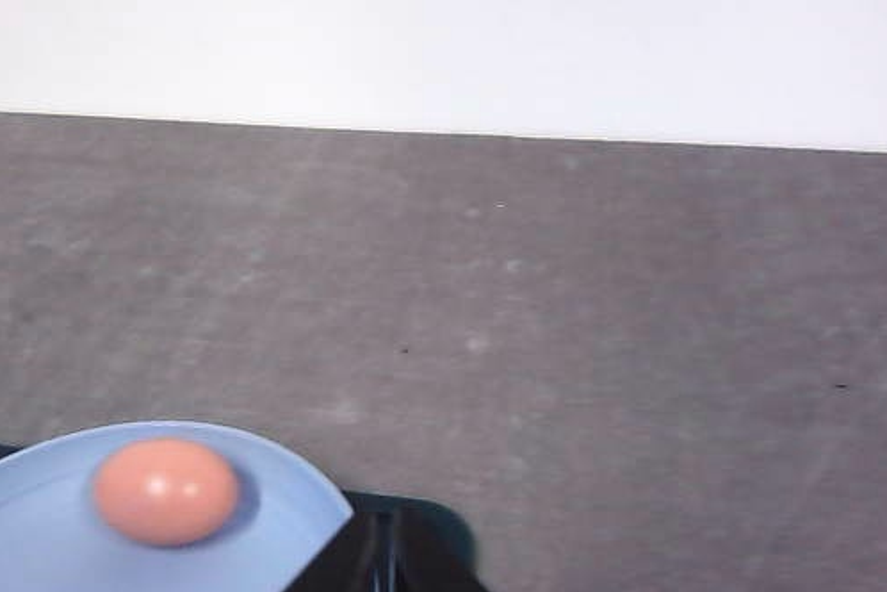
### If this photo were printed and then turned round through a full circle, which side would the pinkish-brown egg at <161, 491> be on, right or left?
left

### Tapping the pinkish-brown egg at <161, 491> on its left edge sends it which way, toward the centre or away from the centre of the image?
toward the centre

